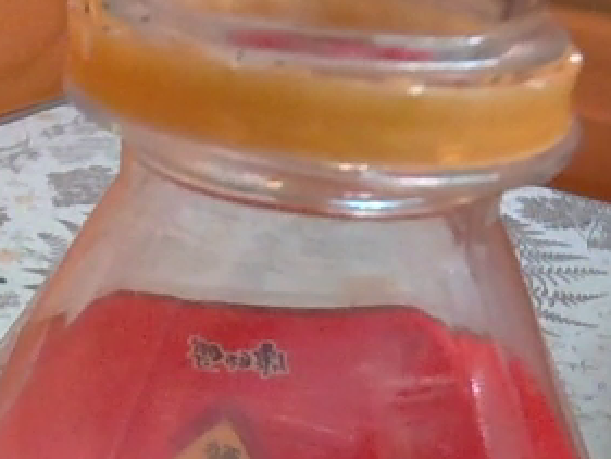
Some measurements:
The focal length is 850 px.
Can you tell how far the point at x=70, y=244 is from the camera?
47.4cm
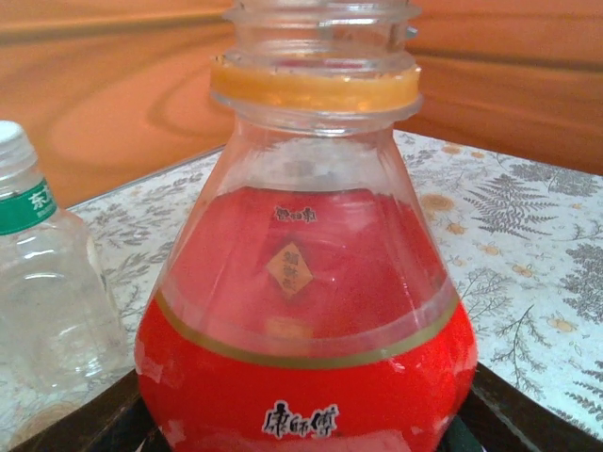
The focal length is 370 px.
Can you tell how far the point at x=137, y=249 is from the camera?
36.3cm
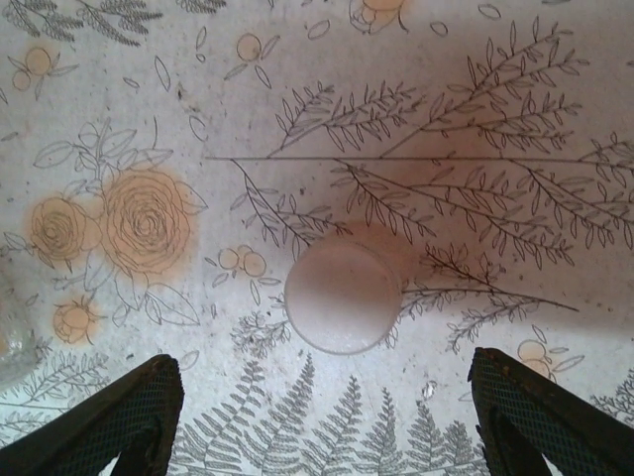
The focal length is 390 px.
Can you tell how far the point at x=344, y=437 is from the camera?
14.6cm
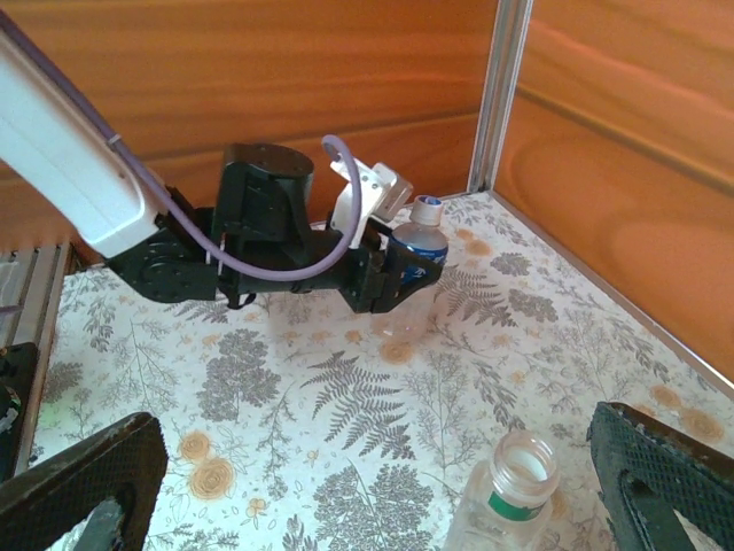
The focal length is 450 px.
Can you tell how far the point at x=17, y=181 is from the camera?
60.4cm
